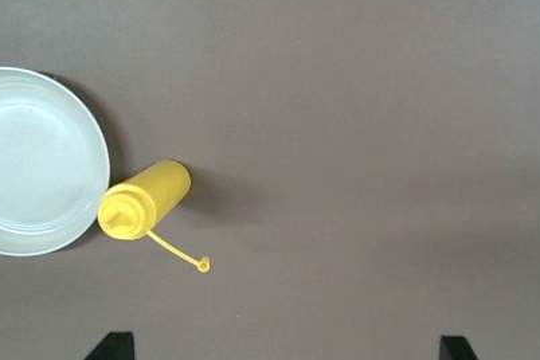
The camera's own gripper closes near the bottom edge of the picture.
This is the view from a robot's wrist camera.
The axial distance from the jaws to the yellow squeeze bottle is 10 in.
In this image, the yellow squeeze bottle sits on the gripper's left.
